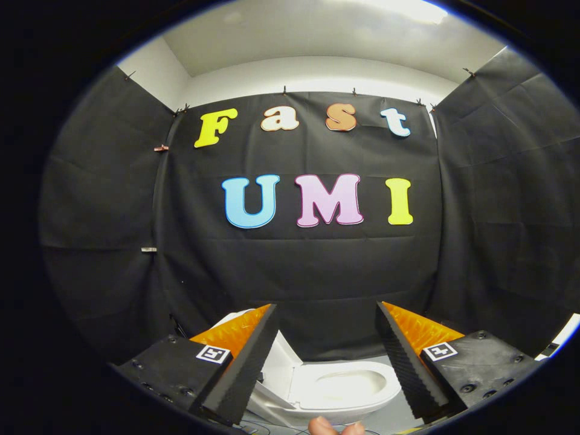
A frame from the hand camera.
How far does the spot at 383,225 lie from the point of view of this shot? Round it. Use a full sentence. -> The camera sees the spot at 383,225 at a depth of 39 in.
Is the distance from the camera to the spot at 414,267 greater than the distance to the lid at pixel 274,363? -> Yes
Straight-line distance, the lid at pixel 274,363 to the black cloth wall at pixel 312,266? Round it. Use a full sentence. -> Going straight from the lid at pixel 274,363 to the black cloth wall at pixel 312,266 covers 23 in.
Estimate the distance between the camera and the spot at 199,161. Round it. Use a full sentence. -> The estimated depth of the spot at 199,161 from the camera is 43 in.
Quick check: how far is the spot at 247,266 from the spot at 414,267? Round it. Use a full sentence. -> In the real scene, the spot at 247,266 and the spot at 414,267 are separated by 37 in, point to point.
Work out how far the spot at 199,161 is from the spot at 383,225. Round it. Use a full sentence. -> The vector from the spot at 199,161 to the spot at 383,225 has a length of 46 in.
